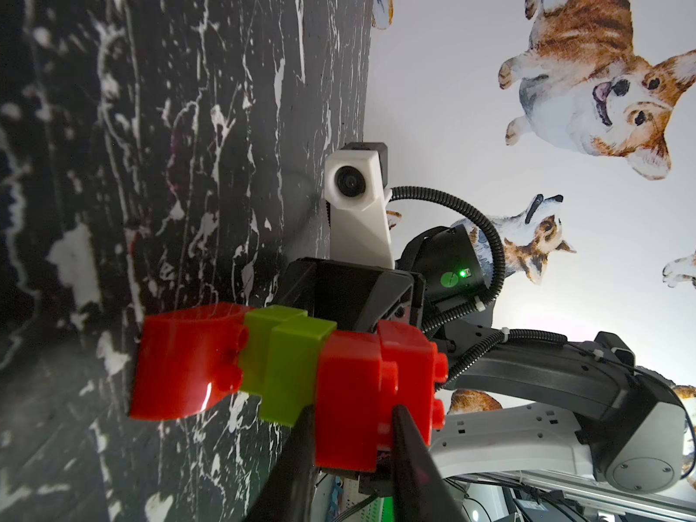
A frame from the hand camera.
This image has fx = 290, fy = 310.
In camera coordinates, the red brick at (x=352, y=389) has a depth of 8.9 centimeters.
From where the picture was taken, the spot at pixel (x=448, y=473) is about 36.0 centimeters away.
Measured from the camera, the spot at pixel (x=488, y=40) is 50.7 centimeters away.
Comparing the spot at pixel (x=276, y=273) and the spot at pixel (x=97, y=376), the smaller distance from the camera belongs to the spot at pixel (x=97, y=376).
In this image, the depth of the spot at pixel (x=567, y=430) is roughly 31.6 centimeters.
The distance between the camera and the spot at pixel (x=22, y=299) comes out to 6.3 centimeters.
